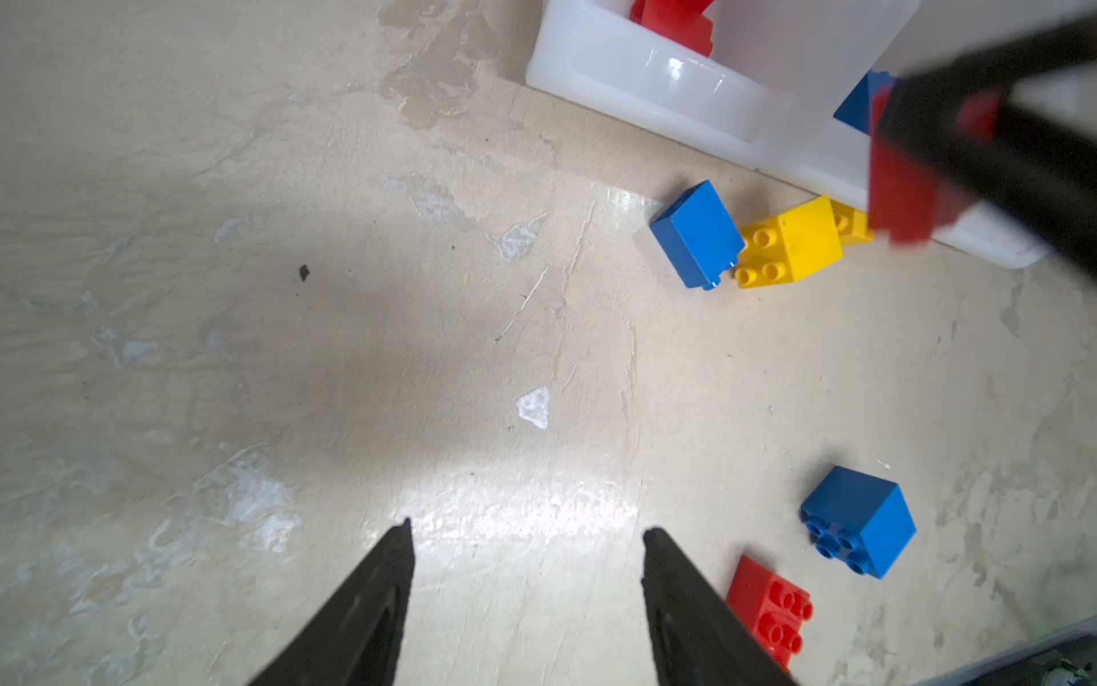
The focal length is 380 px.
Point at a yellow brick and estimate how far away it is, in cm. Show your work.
Location: (794, 244)
Edge pixels: (774, 217), (799, 280)
Size in pixels = sqrt((799 - 774)**2 + (280 - 217)**2) = 68 px
Actual size ~ 3.2 cm
Distance = focal length * actual size / size in pixels = 380 * 3.2 / 68 = 17.9 cm
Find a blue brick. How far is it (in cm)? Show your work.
Location: (855, 513)
Edge pixels: (830, 557), (886, 481)
Size in pixels = sqrt((886 - 830)**2 + (557 - 481)**2) = 94 px
Actual size ~ 5.1 cm
Distance = focal length * actual size / size in pixels = 380 * 5.1 / 94 = 20.6 cm
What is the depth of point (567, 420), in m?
0.180
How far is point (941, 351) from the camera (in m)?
0.281
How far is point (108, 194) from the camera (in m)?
0.127
